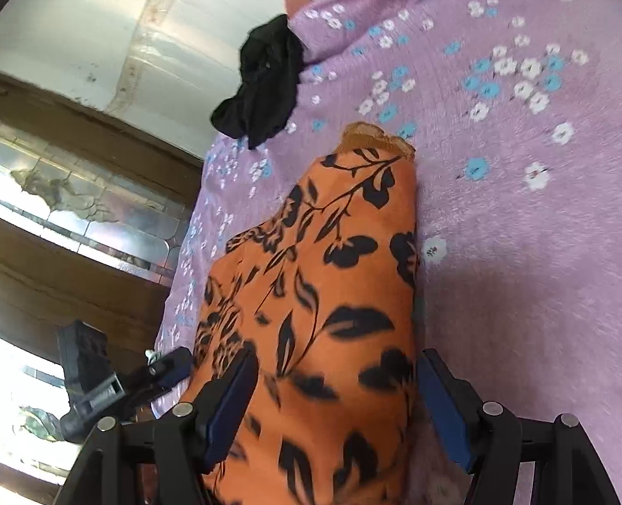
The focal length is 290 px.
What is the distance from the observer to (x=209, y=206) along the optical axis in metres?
0.591

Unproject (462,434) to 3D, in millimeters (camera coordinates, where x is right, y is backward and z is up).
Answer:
(41, -59, -50)

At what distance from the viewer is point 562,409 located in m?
0.073

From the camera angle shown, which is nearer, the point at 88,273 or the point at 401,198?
the point at 401,198

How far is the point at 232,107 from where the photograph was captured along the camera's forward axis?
1.685ft

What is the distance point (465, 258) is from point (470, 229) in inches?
0.75

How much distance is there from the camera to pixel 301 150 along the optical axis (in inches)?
13.56

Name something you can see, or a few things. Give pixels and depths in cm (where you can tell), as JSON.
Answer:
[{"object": "orange garment", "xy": [329, 283], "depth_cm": 13.9}, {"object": "glass panel", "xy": [75, 208]}, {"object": "black garment", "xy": [260, 84], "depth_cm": 46.1}]

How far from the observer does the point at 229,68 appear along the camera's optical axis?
2.571 feet

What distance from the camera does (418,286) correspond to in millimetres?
164

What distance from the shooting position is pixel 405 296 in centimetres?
13.3

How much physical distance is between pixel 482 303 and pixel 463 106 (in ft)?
0.505

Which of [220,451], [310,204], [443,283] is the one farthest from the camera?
[310,204]

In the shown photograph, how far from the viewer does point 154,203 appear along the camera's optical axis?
106.5 centimetres

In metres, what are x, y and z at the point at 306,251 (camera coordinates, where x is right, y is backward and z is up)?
(-0.003, -0.163, 0.000)

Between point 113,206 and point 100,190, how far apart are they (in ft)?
0.314

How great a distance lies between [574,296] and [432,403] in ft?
0.289

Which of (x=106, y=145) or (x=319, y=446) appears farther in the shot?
(x=106, y=145)
